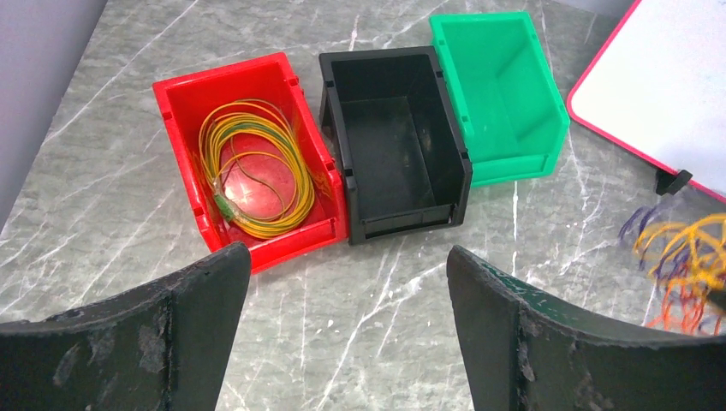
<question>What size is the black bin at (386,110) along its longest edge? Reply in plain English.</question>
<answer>Best guess, 18 cm.</answer>
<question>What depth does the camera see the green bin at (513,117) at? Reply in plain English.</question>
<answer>Roughly 45 cm from the viewpoint.</answer>
